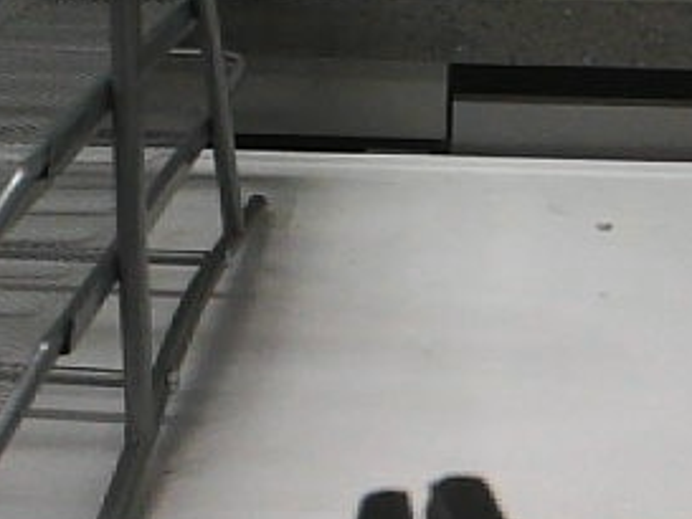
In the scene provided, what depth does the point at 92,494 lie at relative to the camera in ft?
1.411

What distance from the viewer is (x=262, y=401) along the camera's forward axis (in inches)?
18.87

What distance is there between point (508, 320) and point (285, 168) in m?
0.200

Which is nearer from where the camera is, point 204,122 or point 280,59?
point 204,122

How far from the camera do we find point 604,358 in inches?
19.74

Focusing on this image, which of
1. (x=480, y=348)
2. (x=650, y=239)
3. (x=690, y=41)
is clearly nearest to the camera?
(x=480, y=348)

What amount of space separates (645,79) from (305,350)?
0.277m

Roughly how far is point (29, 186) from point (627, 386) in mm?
248

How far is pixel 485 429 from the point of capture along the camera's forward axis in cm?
46.0

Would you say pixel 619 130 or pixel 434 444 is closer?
pixel 434 444

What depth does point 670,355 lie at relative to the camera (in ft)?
1.647

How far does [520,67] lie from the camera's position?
688mm

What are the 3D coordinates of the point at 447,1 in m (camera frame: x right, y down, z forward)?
(0.053, -0.136, 0.651)

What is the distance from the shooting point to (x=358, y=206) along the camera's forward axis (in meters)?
0.638

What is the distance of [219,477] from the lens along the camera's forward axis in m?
0.437

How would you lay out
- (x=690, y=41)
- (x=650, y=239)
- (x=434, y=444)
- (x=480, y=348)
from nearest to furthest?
(x=434, y=444) < (x=480, y=348) < (x=650, y=239) < (x=690, y=41)

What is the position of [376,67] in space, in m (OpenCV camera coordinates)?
(0.017, -0.106, 0.682)

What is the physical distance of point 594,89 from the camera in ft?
2.265

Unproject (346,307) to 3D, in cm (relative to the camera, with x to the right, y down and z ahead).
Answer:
(0.0, 2.1, 54.5)

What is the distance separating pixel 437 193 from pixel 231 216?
0.427 feet

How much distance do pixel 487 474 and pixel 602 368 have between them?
0.284ft

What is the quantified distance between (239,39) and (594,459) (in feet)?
1.104
